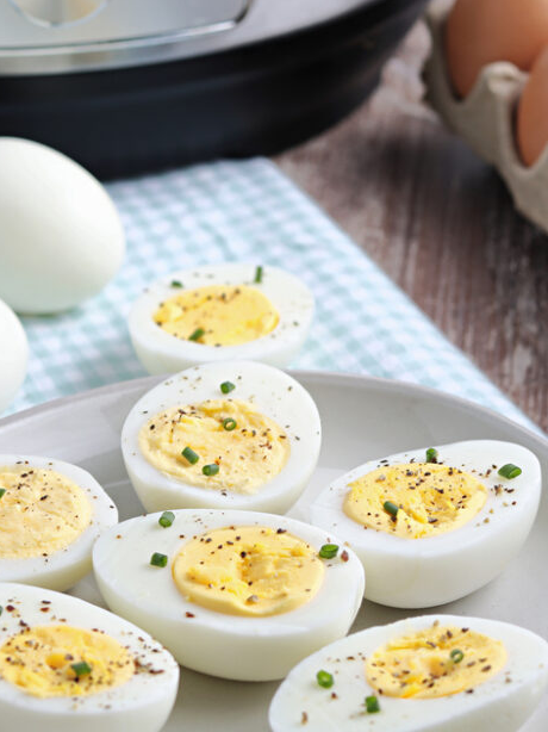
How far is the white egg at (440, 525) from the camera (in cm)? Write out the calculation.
Edges: (310, 518), (536, 518)
Actual span ≈ 4.9 cm
Apparent span = 536 - 310 = 226 px
Focal length ≈ 2720 px
Depth = focal length · actual span / apparent span = 2720 · 4.9 / 226 = 59.0 cm
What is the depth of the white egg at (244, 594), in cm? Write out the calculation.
Edges: (97, 588), (364, 588)
Actual span ≈ 5.7 cm
Apparent span = 364 - 97 = 267 px
Depth = focal length · actual span / apparent span = 2720 · 5.7 / 267 = 58.1 cm
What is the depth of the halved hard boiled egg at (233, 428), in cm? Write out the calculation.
Edges: (121, 437), (321, 437)
Actual span ≈ 4.6 cm
Apparent span = 321 - 121 = 200 px
Depth = focal length · actual span / apparent span = 2720 · 4.6 / 200 = 62.6 cm
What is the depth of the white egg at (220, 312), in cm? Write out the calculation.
Edges: (128, 323), (314, 312)
Actual span ≈ 4.8 cm
Apparent span = √((314 - 128)² + (323 - 312)²) = 186 px
Depth = focal length · actual span / apparent span = 2720 · 4.8 / 186 = 70.2 cm
